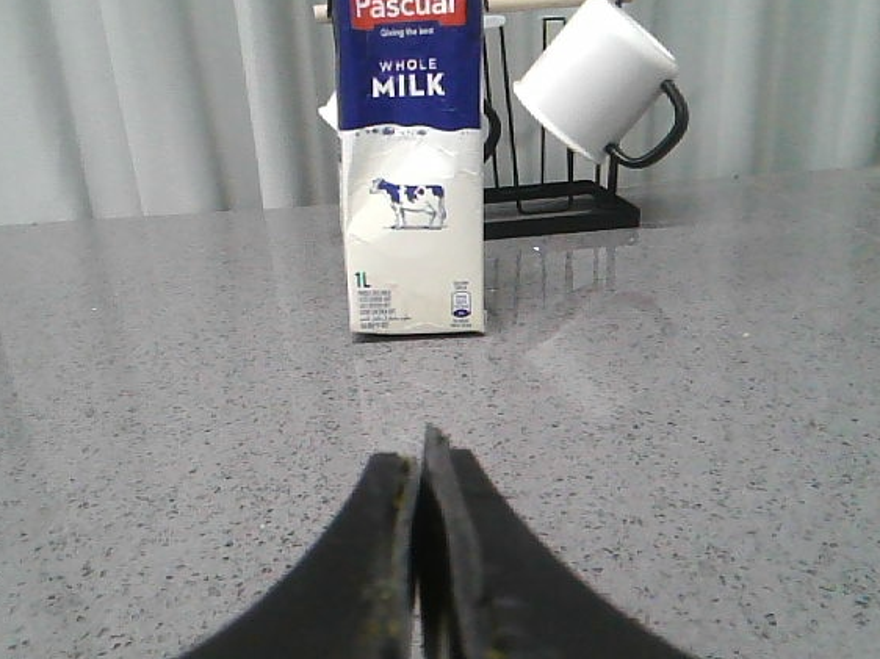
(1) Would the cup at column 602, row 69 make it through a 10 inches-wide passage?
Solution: yep
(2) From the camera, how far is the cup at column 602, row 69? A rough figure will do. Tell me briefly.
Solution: Maybe 21 inches.
